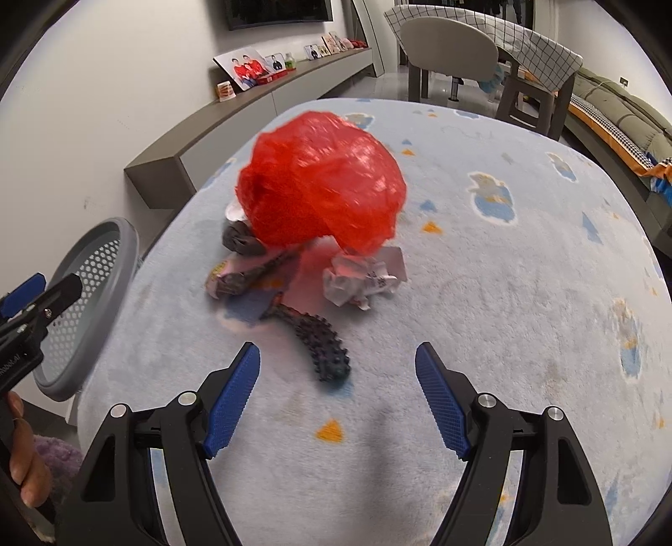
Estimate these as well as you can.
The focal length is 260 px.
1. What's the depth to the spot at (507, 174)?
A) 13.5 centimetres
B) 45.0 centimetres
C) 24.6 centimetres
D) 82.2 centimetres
C) 24.6 centimetres
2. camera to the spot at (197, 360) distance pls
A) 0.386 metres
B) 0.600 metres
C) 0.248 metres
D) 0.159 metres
D) 0.159 metres
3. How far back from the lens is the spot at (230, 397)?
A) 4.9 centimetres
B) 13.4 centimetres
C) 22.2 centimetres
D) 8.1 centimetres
D) 8.1 centimetres
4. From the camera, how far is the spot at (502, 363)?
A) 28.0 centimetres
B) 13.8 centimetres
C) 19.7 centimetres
B) 13.8 centimetres
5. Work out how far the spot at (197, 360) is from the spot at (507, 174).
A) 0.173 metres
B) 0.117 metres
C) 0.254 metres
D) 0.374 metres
D) 0.374 metres
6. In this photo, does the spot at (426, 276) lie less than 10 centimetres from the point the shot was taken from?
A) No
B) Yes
A) No
